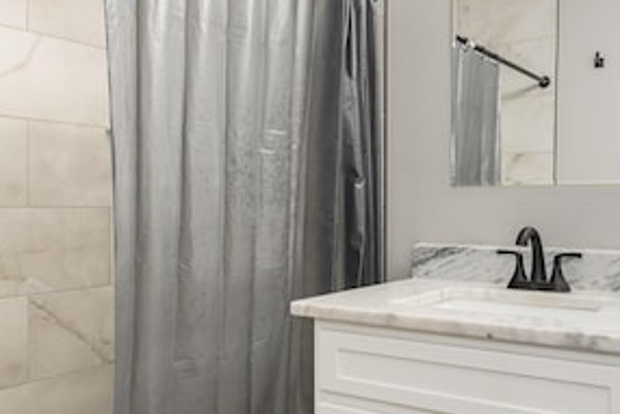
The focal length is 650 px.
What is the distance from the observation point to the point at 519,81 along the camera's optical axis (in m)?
1.81

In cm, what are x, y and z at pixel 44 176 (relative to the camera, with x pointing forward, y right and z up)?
(238, -87, 10)

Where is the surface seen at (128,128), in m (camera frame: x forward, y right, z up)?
(1.50, -0.38, 0.17)

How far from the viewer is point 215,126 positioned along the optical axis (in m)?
1.66

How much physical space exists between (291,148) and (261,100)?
6.6 inches

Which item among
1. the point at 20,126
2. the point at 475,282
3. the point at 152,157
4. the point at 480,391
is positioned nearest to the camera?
the point at 480,391

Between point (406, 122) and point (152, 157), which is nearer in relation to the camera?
point (152, 157)

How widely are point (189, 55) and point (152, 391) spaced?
2.57ft

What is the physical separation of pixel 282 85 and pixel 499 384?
1.02 meters

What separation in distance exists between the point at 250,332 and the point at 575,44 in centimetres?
119

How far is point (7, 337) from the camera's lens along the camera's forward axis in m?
2.28

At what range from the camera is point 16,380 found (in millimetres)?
2301

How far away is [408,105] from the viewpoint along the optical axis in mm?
2033

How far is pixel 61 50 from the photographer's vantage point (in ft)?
7.95

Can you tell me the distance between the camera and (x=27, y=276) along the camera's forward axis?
2334 mm

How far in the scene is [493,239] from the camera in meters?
1.85

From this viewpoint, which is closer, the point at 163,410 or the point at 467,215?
the point at 163,410

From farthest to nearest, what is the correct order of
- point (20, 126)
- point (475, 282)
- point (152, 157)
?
point (20, 126)
point (475, 282)
point (152, 157)

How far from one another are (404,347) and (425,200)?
0.72 m

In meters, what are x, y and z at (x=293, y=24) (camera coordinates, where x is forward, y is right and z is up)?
(1.87, -0.04, 0.52)

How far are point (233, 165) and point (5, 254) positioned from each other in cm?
98

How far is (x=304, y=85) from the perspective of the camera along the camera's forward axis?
191 cm
